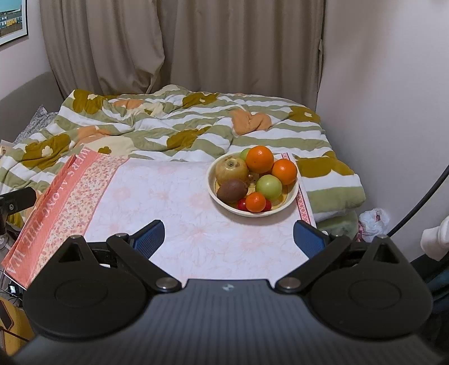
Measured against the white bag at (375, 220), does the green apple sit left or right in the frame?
Left.

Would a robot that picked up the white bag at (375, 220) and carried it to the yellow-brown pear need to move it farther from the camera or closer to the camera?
Closer.

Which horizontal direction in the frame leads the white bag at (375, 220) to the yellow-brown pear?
Left.

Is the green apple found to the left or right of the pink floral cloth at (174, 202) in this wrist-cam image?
Right.

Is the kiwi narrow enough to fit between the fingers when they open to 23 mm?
No.

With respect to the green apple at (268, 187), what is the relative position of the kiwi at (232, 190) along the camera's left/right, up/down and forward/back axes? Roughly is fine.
72 mm left; 5 mm down; 9 mm back.

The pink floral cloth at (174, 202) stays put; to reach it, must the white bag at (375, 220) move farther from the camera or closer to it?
Closer.

